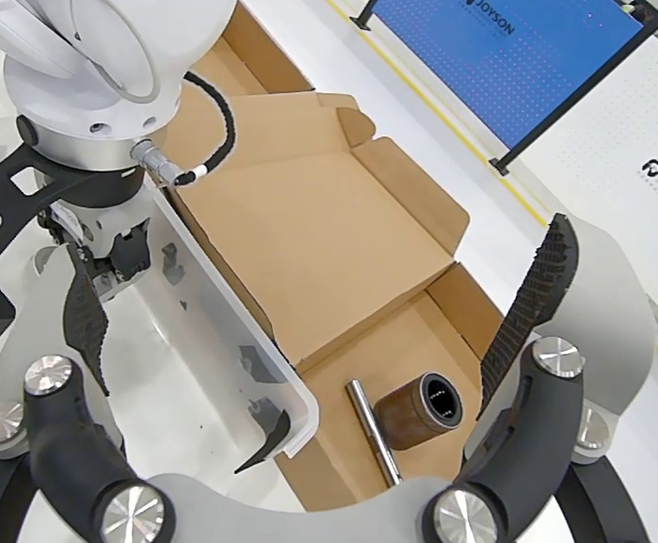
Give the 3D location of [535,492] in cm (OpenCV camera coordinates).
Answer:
(2.9, 3.2, 7.0)

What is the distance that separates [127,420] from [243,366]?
3.48 inches

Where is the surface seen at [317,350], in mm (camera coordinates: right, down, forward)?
(-16, 65, 384)

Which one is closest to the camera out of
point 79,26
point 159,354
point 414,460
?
point 79,26

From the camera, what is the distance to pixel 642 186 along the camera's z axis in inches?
94.73

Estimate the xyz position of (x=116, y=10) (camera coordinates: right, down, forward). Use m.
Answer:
(-0.072, -0.084, 0.138)

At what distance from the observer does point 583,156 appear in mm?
2516

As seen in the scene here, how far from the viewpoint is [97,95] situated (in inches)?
7.28

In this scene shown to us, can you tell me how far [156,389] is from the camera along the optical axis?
361 mm

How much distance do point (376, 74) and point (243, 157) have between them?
2335 millimetres

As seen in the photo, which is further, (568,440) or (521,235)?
(521,235)

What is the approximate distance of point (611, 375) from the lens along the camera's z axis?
0.293 ft

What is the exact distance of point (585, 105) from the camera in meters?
2.414

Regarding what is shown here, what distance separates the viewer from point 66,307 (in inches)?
3.78

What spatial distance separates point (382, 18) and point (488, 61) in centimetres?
78.2

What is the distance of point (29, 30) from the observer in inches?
6.02

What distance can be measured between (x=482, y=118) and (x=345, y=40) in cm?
96.1

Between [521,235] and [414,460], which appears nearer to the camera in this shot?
[414,460]

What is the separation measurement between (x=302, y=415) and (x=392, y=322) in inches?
9.48

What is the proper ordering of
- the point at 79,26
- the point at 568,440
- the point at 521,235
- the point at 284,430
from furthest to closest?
the point at 521,235 → the point at 284,430 → the point at 79,26 → the point at 568,440

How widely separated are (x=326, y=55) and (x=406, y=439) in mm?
2373

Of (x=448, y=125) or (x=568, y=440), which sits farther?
(x=448, y=125)

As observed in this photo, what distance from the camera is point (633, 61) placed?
2.225 m
